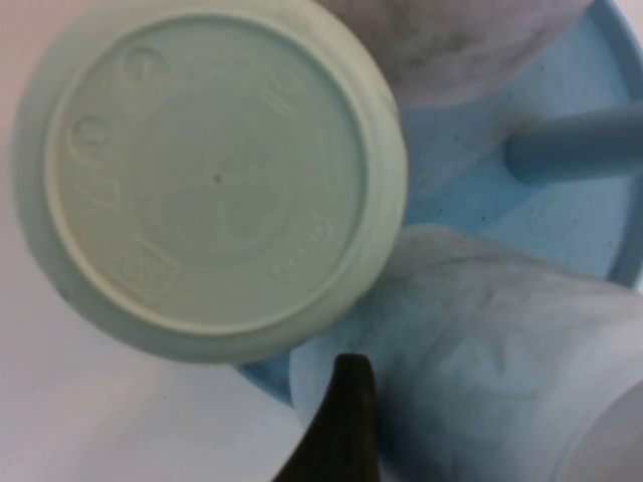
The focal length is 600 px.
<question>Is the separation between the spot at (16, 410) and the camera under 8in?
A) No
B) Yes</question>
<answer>A</answer>
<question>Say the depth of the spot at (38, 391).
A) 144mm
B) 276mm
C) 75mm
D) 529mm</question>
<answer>B</answer>
